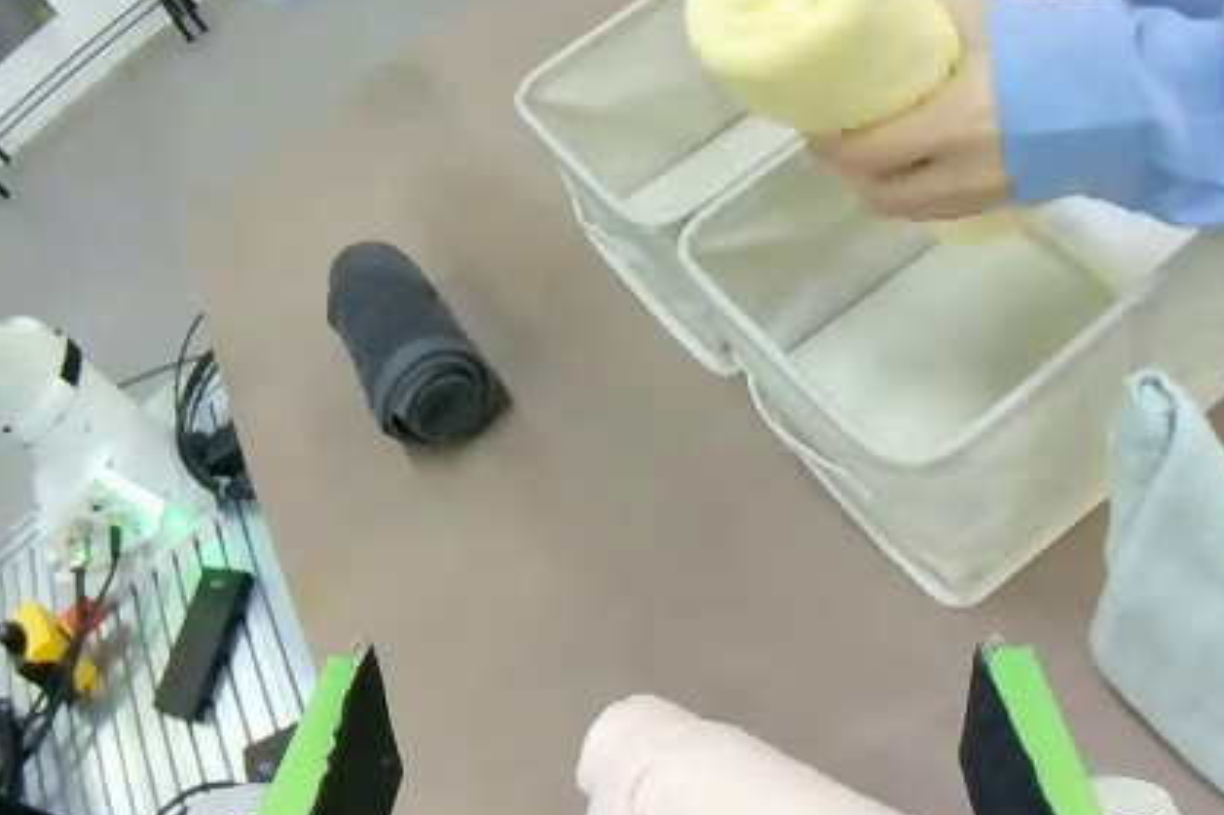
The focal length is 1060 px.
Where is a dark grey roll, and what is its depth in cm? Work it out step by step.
Location: (430, 389)
Endpoints: (360, 378), (451, 314)
Size in pixels = sqrt((451 - 360)**2 + (378 - 314)**2) = 111 px
Actual size ~ 7.7 cm
Depth = focal length * actual size / size in pixels = 1060 * 7.7 / 111 = 73.5 cm
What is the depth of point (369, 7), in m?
3.239
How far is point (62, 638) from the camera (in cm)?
92.2
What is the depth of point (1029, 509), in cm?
50.3
